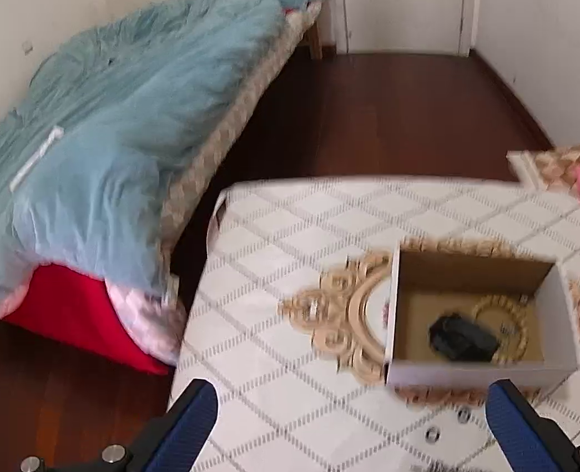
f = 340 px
What depth would a depth sensor at the camera report for the point at (398, 426)?

~26.7cm.

Which of the point at (419, 225) or the point at (383, 173) is the shorter distance from the camera?

The point at (419, 225).

Along the viewing direction, how far away is the point at (125, 265)?

~42.4cm.

Check whether the point at (428, 376) lies at a greater depth than the point at (282, 156). Return a boolean.

False

depth of the point at (498, 58)

~152.5cm.

